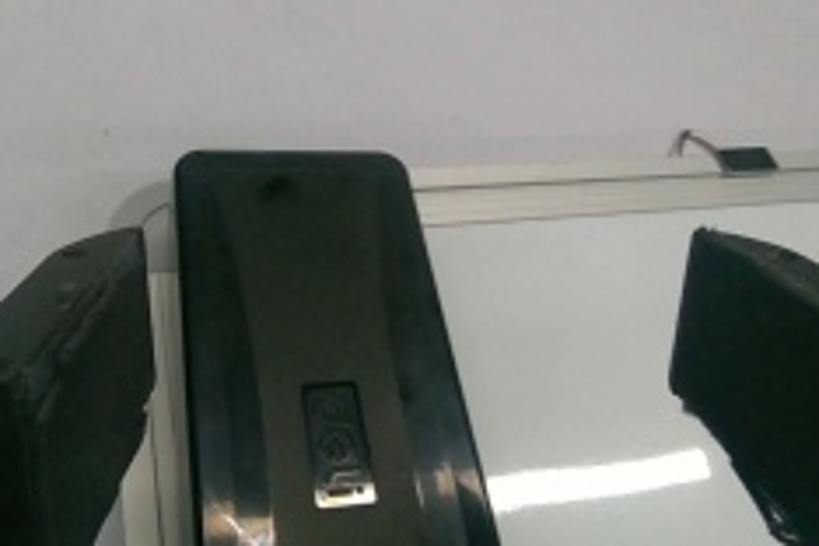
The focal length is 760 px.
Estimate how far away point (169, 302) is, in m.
0.17
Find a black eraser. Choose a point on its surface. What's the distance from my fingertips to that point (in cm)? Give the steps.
Where the fingertips would meet: at (404, 279), depth ≈ 11.2 cm
Black eraser: at (327, 425), depth ≈ 12.8 cm
Ahead = object depth − fingertip depth = 12.8 − 11.2 = 1.6 cm
Right of the fingertips ≈ -1.1 cm
Down from the fingertips ≈ 2.5 cm
Total distance = √(ahead² + right² + down²) = √(1.6² + (-1.1)² + 2.5²) = 3.2 cm
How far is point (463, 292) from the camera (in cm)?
18.5
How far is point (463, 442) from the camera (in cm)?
13.0
